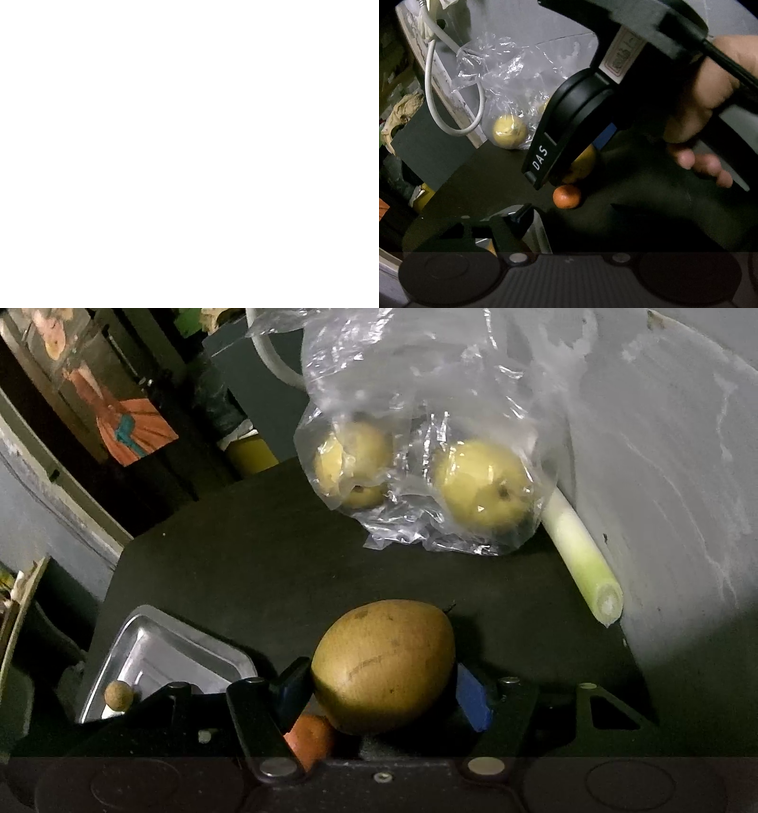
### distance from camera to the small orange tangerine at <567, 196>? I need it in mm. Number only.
175

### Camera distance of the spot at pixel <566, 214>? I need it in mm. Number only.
188

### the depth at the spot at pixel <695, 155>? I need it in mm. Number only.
82

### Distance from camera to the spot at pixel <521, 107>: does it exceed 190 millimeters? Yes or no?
yes

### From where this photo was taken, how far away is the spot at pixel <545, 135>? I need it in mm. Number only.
87

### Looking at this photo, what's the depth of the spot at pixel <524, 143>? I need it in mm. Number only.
281

